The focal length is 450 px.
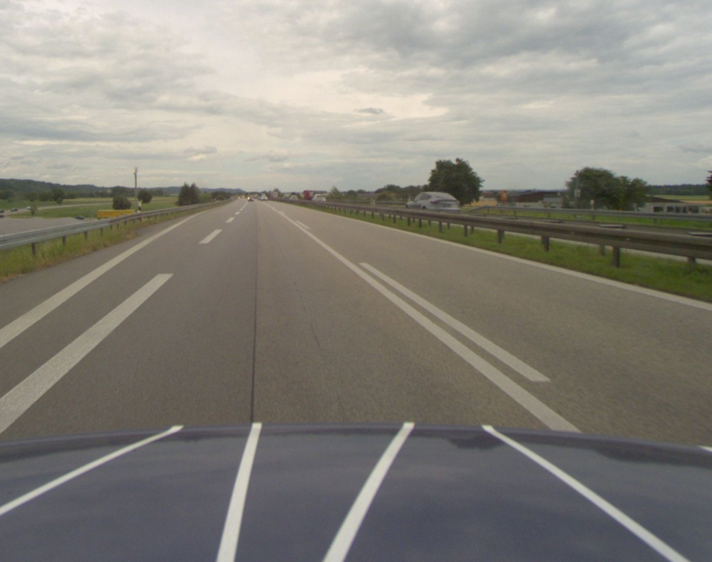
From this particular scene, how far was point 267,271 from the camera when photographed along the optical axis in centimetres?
949

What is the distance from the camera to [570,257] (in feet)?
38.3

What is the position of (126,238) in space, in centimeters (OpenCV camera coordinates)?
(-893, -149, 1603)

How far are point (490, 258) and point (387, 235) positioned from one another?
232 inches

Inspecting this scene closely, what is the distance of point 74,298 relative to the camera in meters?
6.90

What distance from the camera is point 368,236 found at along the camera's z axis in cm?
1654

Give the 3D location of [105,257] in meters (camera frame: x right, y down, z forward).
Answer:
(-6.98, -0.54, 11.47)

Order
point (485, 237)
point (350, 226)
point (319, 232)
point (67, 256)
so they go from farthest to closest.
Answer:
point (350, 226) → point (319, 232) → point (485, 237) → point (67, 256)

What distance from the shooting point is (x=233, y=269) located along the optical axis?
9.84 metres

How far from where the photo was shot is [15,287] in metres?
7.52

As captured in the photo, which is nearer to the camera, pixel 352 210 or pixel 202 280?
pixel 202 280

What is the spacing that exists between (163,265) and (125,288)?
2.63 m

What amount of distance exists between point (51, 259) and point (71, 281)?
9.80 ft

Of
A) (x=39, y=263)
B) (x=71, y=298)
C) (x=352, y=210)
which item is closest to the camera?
(x=71, y=298)

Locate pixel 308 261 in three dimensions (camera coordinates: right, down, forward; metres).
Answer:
(-1.23, -0.46, 10.99)

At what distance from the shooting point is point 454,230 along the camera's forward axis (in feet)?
60.6

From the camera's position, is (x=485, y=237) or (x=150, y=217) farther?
(x=150, y=217)

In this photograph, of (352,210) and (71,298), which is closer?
(71,298)

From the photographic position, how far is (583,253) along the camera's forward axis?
1134 cm

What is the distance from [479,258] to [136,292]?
785cm

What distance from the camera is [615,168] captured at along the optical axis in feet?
253

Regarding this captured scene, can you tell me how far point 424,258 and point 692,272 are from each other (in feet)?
15.1

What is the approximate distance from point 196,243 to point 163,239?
2.41 meters
